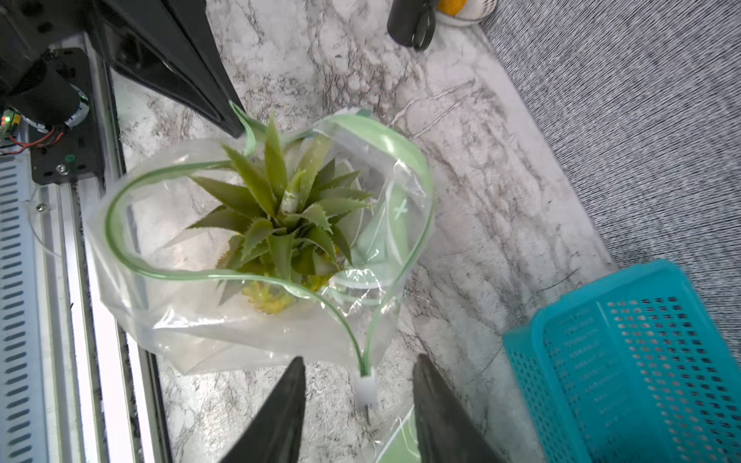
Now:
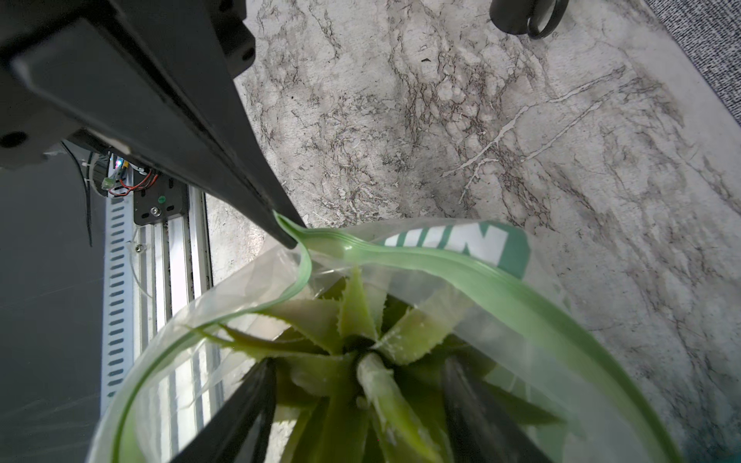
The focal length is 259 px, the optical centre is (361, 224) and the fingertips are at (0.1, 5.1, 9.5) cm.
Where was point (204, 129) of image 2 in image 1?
[189, 39]
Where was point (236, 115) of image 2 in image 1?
[207, 34]
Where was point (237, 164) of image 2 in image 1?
[207, 65]
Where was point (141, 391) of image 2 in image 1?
[121, 200]
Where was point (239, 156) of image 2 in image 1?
[209, 61]
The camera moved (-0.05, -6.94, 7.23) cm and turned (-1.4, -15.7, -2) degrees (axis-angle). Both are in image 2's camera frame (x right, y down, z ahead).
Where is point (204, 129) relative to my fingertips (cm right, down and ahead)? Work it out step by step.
In image 1: (189, 39)
Lens distortion: small, but non-square pixels can throw off triangulation
Depth by eye: about 8.1 cm
Right of the camera: about -4.9 cm
Down from the camera: about -2.8 cm
Offset = (right, down, depth) - fingertips = (-4.9, -2.8, 8.1) - (0.1, 5.1, 9.5) = (-5.0, -7.9, -1.4) cm
Would the fingertips close on that exact spot? no
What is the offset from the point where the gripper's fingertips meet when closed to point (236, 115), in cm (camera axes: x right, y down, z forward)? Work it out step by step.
In image 1: (207, 34)
Lens distortion: small, but non-square pixels can throw off triangulation
Depth by eye: about 8.5 cm
Right of the camera: about -4.1 cm
Down from the camera: about -3.3 cm
Offset = (right, down, depth) - fingertips = (-4.1, -3.3, 8.5) - (0.1, 5.1, 9.5) = (-4.2, -8.4, -1.0) cm
Would the fingertips close on that exact spot? no
